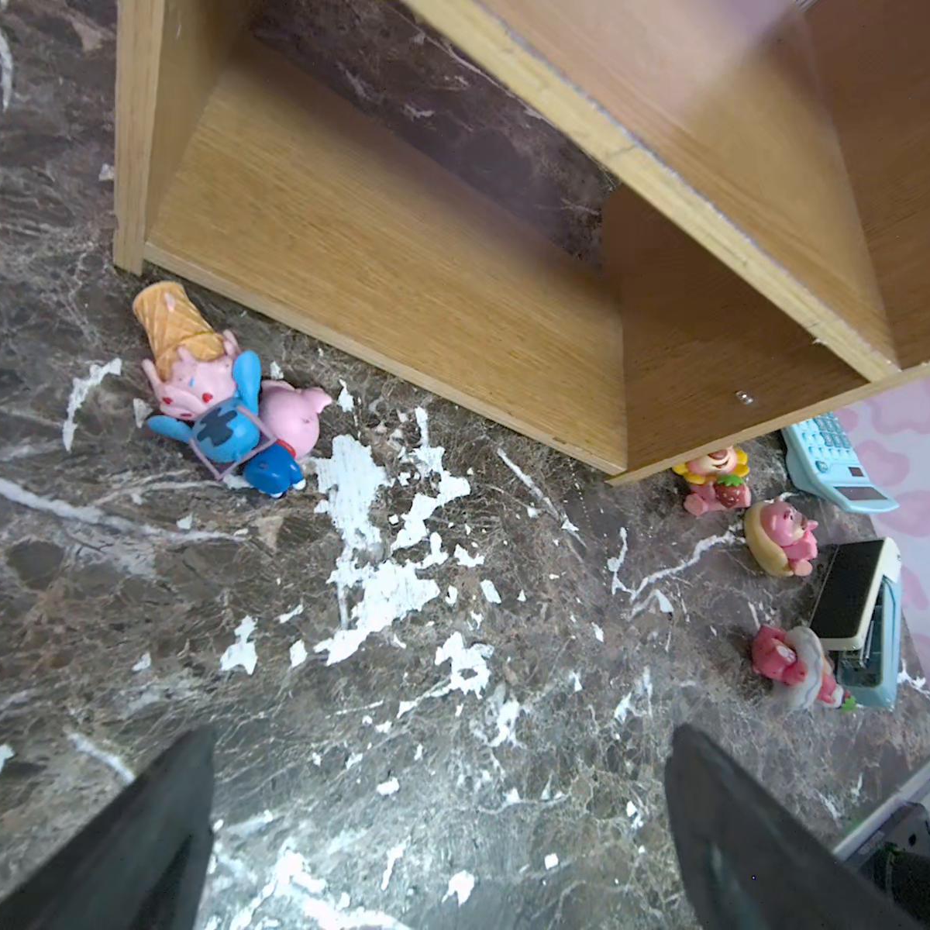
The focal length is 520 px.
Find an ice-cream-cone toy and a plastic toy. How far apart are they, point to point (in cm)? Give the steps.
Ice-cream-cone toy: at (174, 324), depth ≈ 21.4 cm
Plastic toy: at (779, 531), depth ≈ 42.9 cm
Offset across the image ≈ 40.1 cm
Depth offset = 42.9 - 21.4 = 21.5 cm
Distance = sqrt(offset across the image^2 + depth offset^2) = sqrt(40.1^2 + 21.5^2) = 45.5 cm
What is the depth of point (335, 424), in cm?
27.3
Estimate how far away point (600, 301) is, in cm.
39.7
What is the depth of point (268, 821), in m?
0.21
